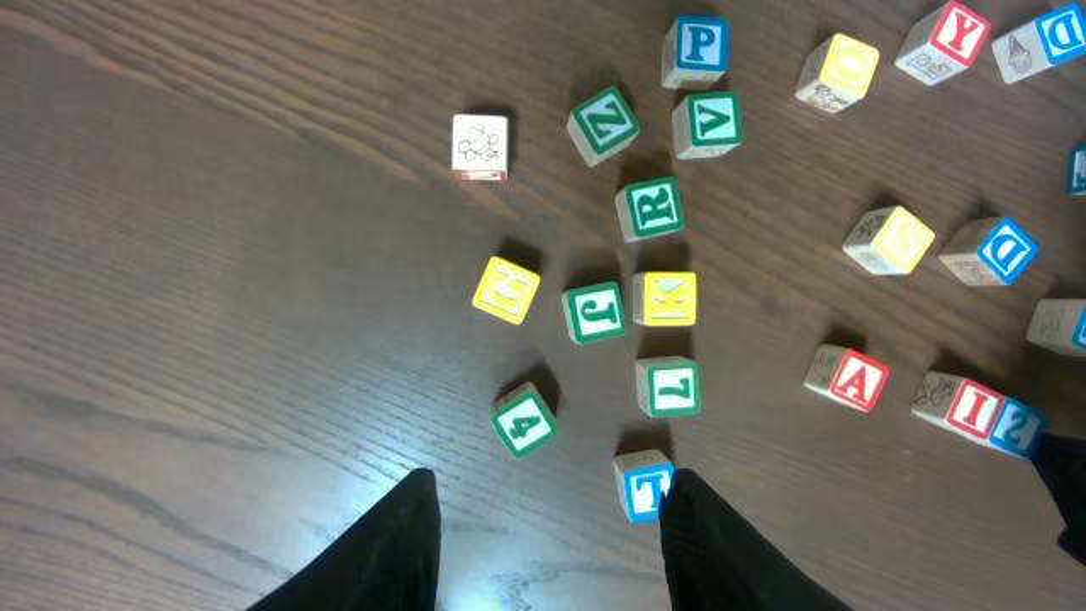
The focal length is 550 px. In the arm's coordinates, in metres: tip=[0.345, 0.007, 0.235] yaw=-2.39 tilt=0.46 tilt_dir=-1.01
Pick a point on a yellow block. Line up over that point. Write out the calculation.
Yellow block: pixel (503, 294)
Where the gripper would land: (508, 359)
Error right in the picture ~ -0.004 m
Error up in the picture ~ 0.039 m
Picture right, in the arm's axes = (cos(yaw), sin(yaw)) = (cos(-2.39), sin(-2.39)) = (-0.731, -0.683)
Picture up, in the arm's axes = (-sin(yaw), cos(yaw)) = (0.683, -0.731)
Move = error right * picture right + error up * picture up = -0.004 * (-0.731, -0.683) + 0.039 * (0.683, -0.731) = (0.030, -0.026) m
New position = tip + move = (0.345, 0.007) + (0.030, -0.026) = (0.375, -0.019) m
Length of the move = sqrt(0.030**2 + (-0.026)**2) = 0.040 m
Lined up before moving (within 0.02 m)? 0.040 >= 0.02, so no
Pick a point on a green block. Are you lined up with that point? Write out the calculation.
Green block: pixel (594, 308)
Where the gripper would land: (508, 359)
Error right in the picture ~ 0.046 m
Error up in the picture ~ 0.032 m
Picture right, in the arm's axes = (cos(yaw), sin(yaw)) = (cos(-2.39), sin(-2.39)) = (-0.731, -0.683)
Picture up, in the arm's axes = (-sin(yaw), cos(yaw)) = (0.683, -0.731)
Move = error right * picture right + error up * picture up = 0.046 * (-0.731, -0.683) + 0.032 * (0.683, -0.731) = (-0.012, -0.055) m
New position = tip + move = (0.345, 0.007) + (-0.012, -0.055) = (0.333, -0.048) m
Length of the move = sqrt((-0.012)**2 + (-0.055)**2) = 0.056 m
Lined up (within 0.02 m)? 0.056 >= 0.02, so no
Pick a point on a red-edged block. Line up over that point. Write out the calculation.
Red-edged block: pixel (978, 404)
Where the gripper would land: (508, 359)
Error right in the picture ~ 0.279 m
Error up in the picture ~ -0.025 m
Picture right, in the arm's axes = (cos(yaw), sin(yaw)) = (cos(-2.39), sin(-2.39)) = (-0.731, -0.683)
Picture up, in the arm's axes = (-sin(yaw), cos(yaw)) = (0.683, -0.731)
Move = error right * picture right + error up * picture up = 0.279 * (-0.731, -0.683) + (-0.025) * (0.683, -0.731) = (-0.221, -0.172) m
New position = tip + move = (0.345, 0.007) + (-0.221, -0.172) = (0.124, -0.165) m
Length of the move = sqrt((-0.221)**2 + (-0.172)**2) = 0.280 m
Lined up before moving (within 0.02 m)? 0.280 >= 0.02, so no
